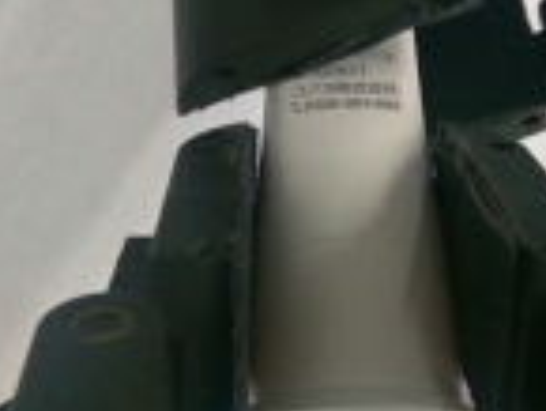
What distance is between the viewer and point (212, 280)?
0.068 m

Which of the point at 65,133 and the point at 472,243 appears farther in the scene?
the point at 65,133

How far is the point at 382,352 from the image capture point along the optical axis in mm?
76

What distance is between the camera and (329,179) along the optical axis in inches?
3.19

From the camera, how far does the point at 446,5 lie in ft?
0.298

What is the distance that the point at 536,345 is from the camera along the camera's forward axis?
70 millimetres

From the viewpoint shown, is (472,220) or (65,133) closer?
(472,220)

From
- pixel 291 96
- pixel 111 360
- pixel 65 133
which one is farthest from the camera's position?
pixel 65 133

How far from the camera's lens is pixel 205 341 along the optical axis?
0.228ft

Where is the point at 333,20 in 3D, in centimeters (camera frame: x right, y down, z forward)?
(0.7, -2.1, 9.4)

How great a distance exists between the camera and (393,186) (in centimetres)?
8.2

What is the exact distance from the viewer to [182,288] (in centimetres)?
6.8

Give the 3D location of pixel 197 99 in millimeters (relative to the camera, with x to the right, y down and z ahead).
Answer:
(-9, -13, 100)

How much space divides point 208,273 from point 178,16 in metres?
0.049

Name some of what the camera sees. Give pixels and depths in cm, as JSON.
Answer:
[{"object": "tube", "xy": [352, 262], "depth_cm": 7.8}]

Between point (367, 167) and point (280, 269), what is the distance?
0.043 ft

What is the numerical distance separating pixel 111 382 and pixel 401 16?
0.177ft

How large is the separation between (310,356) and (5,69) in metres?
0.106
